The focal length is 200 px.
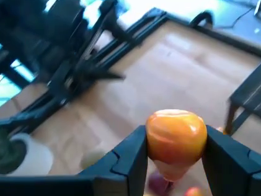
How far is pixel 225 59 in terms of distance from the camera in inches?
19.28

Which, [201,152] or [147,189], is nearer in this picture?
[201,152]

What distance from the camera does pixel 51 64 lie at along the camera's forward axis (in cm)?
48.9

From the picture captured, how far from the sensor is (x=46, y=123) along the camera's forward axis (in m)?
0.580

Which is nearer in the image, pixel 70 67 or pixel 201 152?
pixel 201 152

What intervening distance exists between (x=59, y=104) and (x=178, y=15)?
0.449 metres

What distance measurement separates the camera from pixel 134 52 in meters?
0.627

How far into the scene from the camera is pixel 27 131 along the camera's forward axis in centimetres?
57.1

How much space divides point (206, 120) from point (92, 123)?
27.9cm

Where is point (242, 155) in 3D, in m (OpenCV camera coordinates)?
(0.039, 0.020, 0.065)

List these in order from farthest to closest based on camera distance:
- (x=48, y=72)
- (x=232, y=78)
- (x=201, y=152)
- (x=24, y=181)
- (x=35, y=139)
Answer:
1. (x=35, y=139)
2. (x=48, y=72)
3. (x=232, y=78)
4. (x=201, y=152)
5. (x=24, y=181)

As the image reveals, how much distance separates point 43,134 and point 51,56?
0.692ft

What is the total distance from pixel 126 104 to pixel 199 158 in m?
0.432

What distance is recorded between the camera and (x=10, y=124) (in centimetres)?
53.1

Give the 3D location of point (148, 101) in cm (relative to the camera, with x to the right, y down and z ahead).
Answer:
(4.6, 1.0, 50.1)

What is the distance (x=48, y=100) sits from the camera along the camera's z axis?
1.993ft

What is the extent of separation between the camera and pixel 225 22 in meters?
1.767
